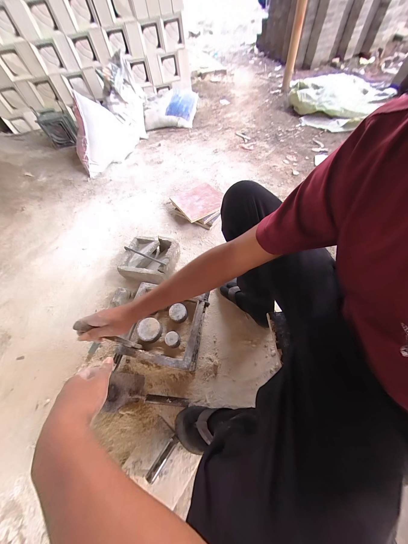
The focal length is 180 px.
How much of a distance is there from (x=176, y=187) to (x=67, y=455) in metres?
1.253

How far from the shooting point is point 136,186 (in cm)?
118.0

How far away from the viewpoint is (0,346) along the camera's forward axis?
0.727m

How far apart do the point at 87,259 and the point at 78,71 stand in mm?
1532

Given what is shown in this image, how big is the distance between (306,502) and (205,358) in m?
0.479

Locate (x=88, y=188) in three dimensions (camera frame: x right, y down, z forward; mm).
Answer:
(-740, -532, 1167)

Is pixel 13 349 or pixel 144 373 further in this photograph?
pixel 13 349

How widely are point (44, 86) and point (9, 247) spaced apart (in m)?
1.347

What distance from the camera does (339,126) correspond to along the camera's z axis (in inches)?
58.51

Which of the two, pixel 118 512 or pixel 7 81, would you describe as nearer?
pixel 118 512

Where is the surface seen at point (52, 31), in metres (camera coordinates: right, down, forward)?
(-0.952, -1.514, 1.149)

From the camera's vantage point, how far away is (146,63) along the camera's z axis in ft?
4.751

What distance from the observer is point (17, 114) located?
1.491 meters

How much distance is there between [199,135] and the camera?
5.167 feet

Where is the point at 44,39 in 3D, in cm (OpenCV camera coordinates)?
(-103.5, -151.0, 118.8)

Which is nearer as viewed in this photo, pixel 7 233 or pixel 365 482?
pixel 365 482

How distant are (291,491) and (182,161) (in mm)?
1566

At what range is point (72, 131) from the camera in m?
1.370

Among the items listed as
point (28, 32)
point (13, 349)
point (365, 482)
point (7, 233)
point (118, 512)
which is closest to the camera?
point (118, 512)

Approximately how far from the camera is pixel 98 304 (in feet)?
2.554

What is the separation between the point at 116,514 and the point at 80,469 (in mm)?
54

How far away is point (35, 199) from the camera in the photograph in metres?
1.144

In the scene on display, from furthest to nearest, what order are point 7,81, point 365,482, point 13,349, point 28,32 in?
point 7,81 → point 28,32 → point 13,349 → point 365,482
